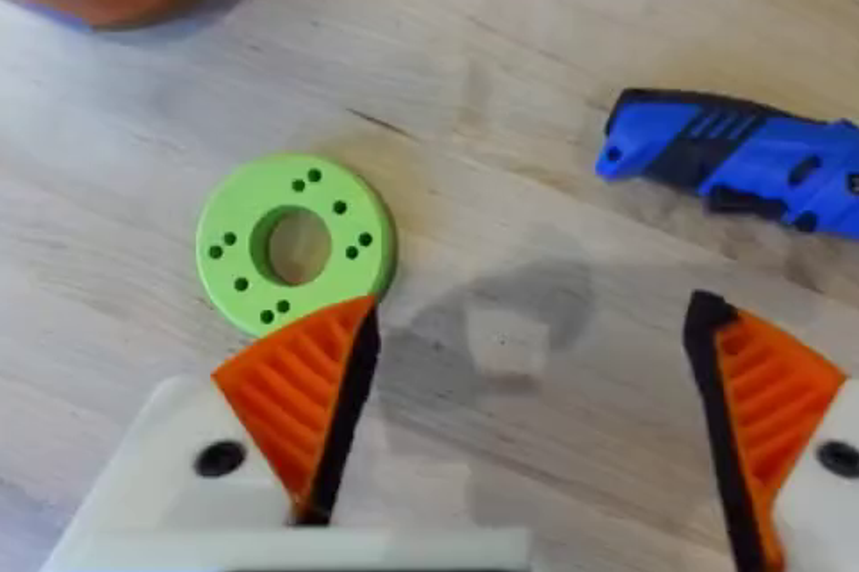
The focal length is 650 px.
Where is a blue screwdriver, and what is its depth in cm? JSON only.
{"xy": [831, 161], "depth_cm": 28.0}
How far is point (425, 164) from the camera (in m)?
0.323
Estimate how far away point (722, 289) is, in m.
0.322
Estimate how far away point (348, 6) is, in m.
0.326
